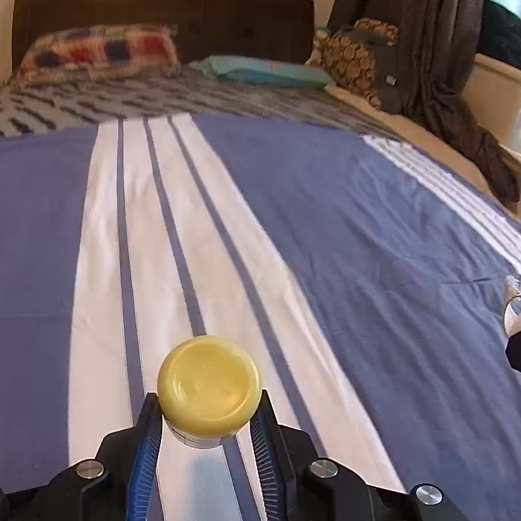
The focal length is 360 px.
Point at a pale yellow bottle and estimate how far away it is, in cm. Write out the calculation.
Location: (208, 385)
Edges: (165, 418), (251, 358)
Size in the image = √((251 − 165)² + (418 − 358)²) = 105 px
Actual size ≈ 2.9 cm
Distance = focal length × actual size / size in the image = 360 × 2.9 / 105 = 9.9 cm
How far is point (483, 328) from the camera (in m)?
0.306
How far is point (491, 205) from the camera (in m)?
0.626
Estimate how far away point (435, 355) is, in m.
0.269
